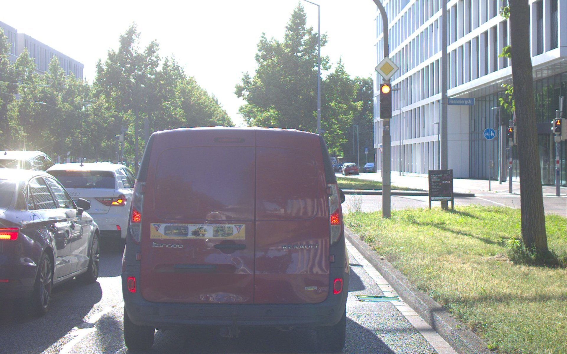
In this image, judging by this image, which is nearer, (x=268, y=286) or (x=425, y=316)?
(x=268, y=286)

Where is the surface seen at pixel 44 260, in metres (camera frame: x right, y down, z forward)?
(-2.20, 0.80, 9.39)

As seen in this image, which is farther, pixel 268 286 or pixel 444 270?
pixel 444 270

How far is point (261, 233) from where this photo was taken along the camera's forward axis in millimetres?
7473

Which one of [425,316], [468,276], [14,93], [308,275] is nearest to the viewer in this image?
[308,275]

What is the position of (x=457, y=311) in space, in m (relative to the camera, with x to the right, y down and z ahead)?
(1.67, 1.31, 9.63)

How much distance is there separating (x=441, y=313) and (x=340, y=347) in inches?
82.9

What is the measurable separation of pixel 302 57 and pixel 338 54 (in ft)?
9.96

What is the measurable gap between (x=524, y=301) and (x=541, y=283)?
1.70 m

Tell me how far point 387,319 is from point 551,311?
1.59m

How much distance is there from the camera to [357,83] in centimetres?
6618

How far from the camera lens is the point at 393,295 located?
11867 millimetres

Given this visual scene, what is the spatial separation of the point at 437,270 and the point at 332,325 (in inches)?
209

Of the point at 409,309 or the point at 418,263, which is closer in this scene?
the point at 409,309

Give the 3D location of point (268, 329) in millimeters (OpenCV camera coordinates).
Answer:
(-96, 1132, 7390)

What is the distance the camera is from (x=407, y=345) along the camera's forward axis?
850cm

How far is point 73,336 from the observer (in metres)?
8.73

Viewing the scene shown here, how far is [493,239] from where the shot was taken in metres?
18.2

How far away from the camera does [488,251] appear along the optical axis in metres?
15.5

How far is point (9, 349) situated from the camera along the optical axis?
8.09 meters

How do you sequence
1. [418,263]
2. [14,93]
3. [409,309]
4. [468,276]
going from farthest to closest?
[14,93], [418,263], [468,276], [409,309]

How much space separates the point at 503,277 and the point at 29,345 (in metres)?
5.98

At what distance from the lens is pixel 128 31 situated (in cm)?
6918
